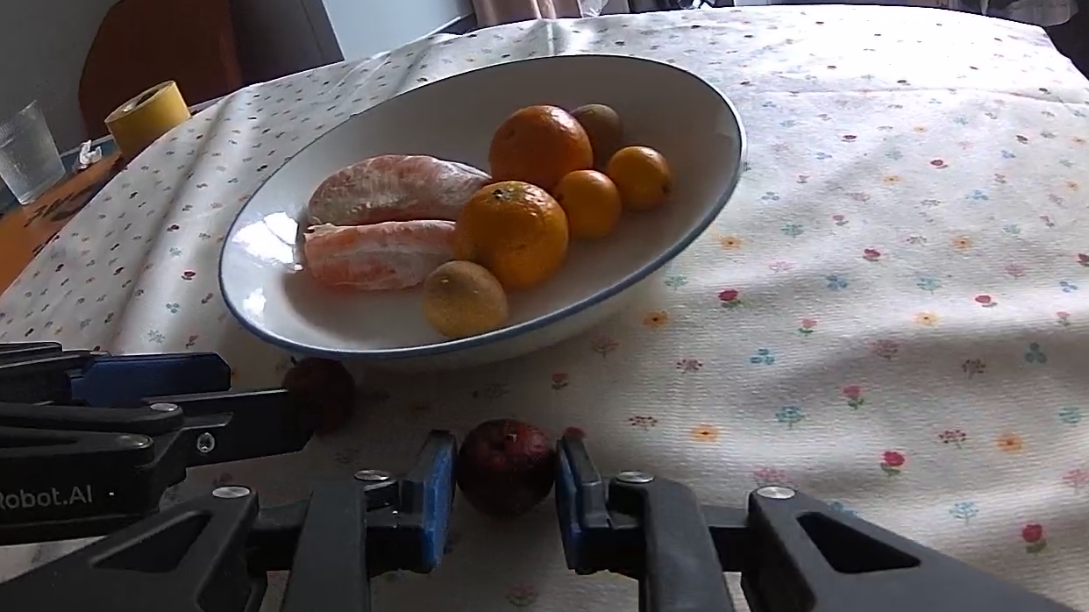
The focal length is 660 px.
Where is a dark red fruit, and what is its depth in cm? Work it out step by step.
Pixel: (502, 458)
Edge pixels: (499, 517), (511, 420)
Size in the image = √((511 − 499)² + (517 − 420)²) = 98 px
Actual size ≈ 2.0 cm
Distance = focal length × actual size / size in the image = 660 × 2.0 / 98 = 13.5 cm
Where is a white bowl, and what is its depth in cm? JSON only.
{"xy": [668, 110], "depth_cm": 26.1}
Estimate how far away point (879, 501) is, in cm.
13.8
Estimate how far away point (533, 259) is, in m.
0.21
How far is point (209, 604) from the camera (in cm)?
6.4
